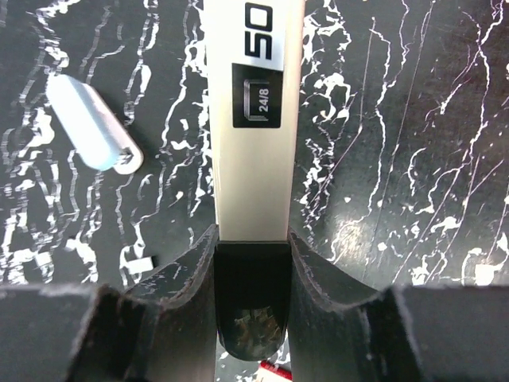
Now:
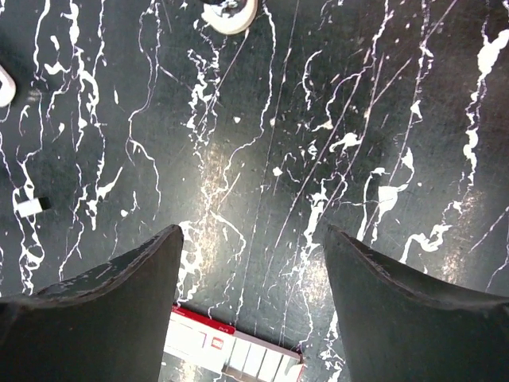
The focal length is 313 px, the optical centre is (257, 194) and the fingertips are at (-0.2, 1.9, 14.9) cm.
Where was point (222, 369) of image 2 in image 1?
out of view
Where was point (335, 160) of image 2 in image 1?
[435, 239]
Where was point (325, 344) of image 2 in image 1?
out of view
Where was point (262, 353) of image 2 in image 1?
out of view
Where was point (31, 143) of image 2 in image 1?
[148, 207]
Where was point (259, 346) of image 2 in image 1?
out of view
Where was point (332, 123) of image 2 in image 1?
[434, 208]
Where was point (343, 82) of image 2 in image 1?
[444, 175]
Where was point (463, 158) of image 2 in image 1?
out of view
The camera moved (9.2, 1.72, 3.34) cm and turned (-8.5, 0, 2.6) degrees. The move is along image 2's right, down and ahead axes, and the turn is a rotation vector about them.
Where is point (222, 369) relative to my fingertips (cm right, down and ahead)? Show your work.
Same point in image 1: out of view, so can't triangulate
Depth ~ 25.9 cm
Right of the camera ~ -3.0 cm
Down from the camera ~ 14.7 cm
Offset = (right, down, depth) - fingertips = (-3.0, 14.7, 25.9) - (-0.2, 1.9, 14.9) = (-2.8, 12.8, 11.0) cm
Between the fingers? no
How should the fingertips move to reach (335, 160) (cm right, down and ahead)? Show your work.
Same point in image 1: (435, 239)
Lens distortion: small
With the camera's turn undone = (435, 239) rotated by (8.5, 0, -2.6) degrees = (434, 184)
Shift in x = 434 - 335 = 99 px
Pixels from centre = 434 - 257 = 177 px
Depth = (focal length * move right - pixels from centre * move ahead) / shift = (313 * 9.2 - 177 * 3.34) / 99 = (2879.6 - 591.18) / 99 = 2288.42 / 99 = 23.1 cm
Right of the camera = (x - centre x) * depth / focal length = (335 - 257) * 23.1 / 313 = 5.8 cm
Down from the camera = (y - centre y) * depth / focal length = (160 - 194) * 23.1 / 313 = -2.5 cm
Offset = (right, down, depth) - fingertips = (5.8, -2.5, 23.1) - (-0.2, 1.9, 14.9) = (6.0, -4.4, 8.2) cm
Between the fingers? no
